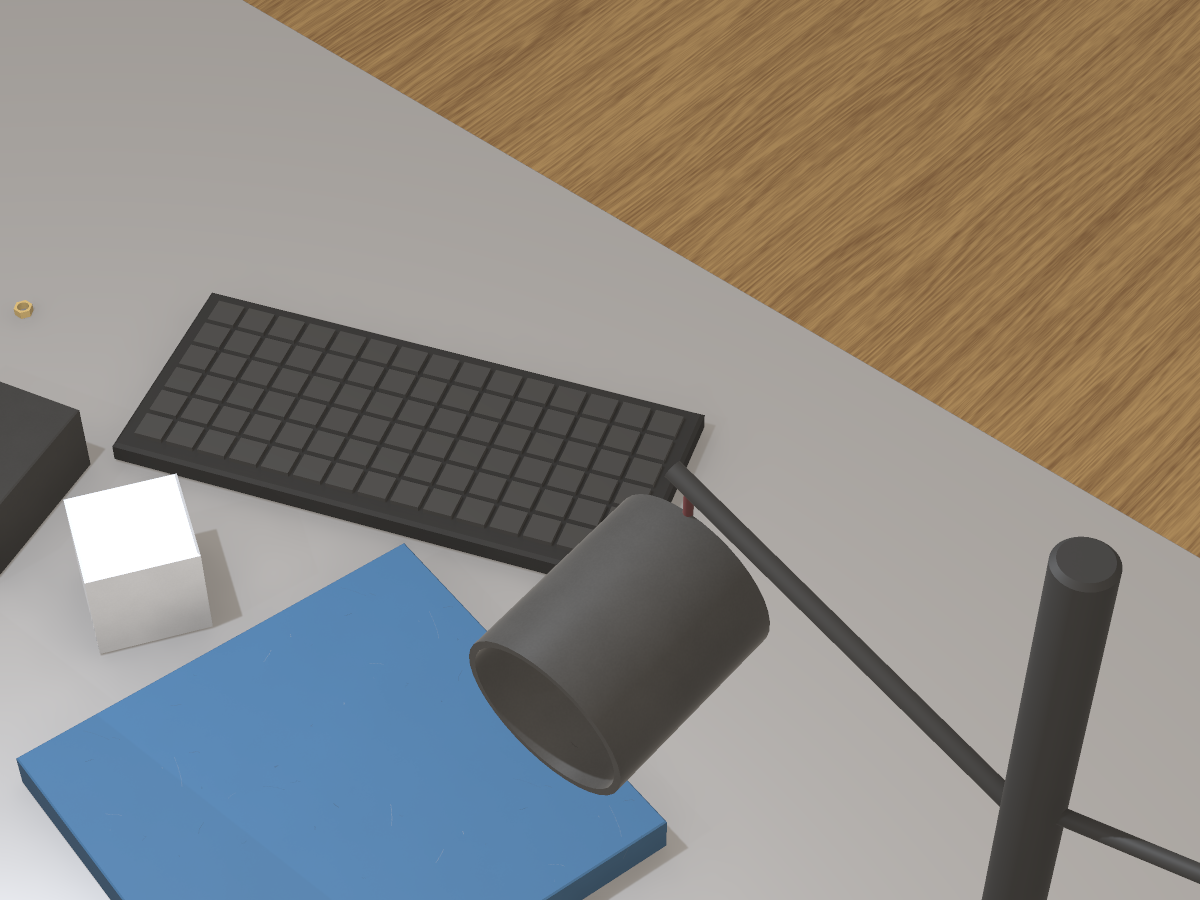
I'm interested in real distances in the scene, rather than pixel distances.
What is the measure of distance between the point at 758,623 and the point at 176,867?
0.42m

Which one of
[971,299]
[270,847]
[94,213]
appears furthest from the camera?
[971,299]

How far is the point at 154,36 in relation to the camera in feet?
5.58

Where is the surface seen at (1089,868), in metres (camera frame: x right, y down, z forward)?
(0.237, 0.203, 1.262)

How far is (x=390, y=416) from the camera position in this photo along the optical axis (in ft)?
4.74

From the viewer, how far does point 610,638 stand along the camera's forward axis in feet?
2.96

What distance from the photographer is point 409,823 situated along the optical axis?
125.4cm

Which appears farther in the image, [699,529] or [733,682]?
[733,682]

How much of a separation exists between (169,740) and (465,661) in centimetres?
15.3

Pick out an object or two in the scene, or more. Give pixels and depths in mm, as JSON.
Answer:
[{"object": "nut", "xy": [23, 306], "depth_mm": 1525}, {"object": "mug", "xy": [620, 643], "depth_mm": 902}]

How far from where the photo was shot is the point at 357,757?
128.0cm

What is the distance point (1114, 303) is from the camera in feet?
9.29

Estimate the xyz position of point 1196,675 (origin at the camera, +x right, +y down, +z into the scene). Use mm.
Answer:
(307, 116, 1343)

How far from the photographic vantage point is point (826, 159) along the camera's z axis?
117.79 inches

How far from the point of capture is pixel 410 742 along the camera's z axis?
1287mm

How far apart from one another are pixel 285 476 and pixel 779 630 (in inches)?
11.10

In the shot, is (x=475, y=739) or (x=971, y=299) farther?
(x=971, y=299)

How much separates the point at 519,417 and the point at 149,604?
23.7cm
